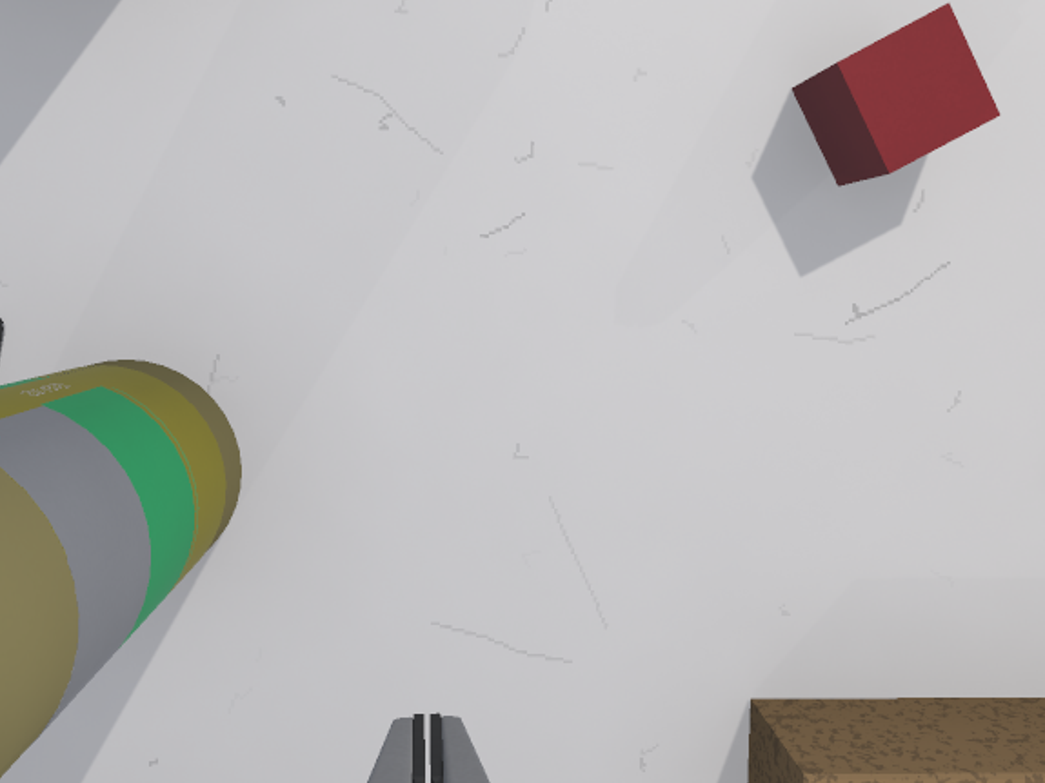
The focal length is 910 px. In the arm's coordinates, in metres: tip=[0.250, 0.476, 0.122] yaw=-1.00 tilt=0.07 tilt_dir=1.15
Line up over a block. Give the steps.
Block: pixel (896, 99)
Going straight down, the gripper lands at: (436, 586)
Error right in the image: about 0.093 m
Error up in the image: about 0.108 m
Image right, in the arm's axes = (cos(yaw), sin(yaw)) = (cos(-1.00), sin(-1.00)) = (0.540, -0.841)
Image up, in the arm's axes = (-sin(yaw), cos(yaw)) = (0.841, 0.540)
Move = error right * image right + error up * image up = 0.093 * (0.540, -0.841) + 0.108 * (0.841, 0.540) = (0.141, -0.020) m
Goal = tip + move = (0.250, 0.476) + (0.141, -0.020) = (0.391, 0.456) m
Length of the move = sqrt(0.141^2 + (-0.020)^2) = 0.142 m
Lined up to begin with (within 0.02 m)? 0.142 >= 0.02, so no
